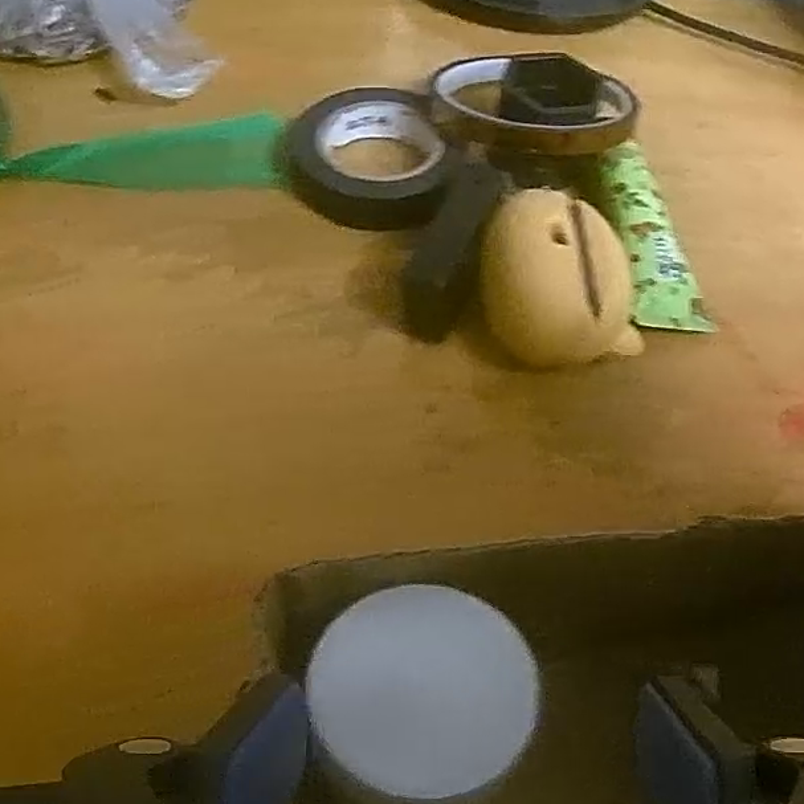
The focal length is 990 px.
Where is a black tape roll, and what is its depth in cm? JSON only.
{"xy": [367, 113], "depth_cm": 37.4}
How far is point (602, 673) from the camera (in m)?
0.27
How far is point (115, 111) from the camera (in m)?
0.38
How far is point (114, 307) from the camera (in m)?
0.32
